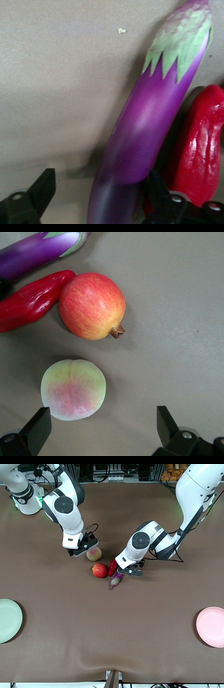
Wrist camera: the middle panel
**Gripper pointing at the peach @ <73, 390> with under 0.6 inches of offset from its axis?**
no

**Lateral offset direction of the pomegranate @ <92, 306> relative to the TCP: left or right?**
left

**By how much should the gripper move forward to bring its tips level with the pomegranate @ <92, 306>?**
roughly 0.03 metres

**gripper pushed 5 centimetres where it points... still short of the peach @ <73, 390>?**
no

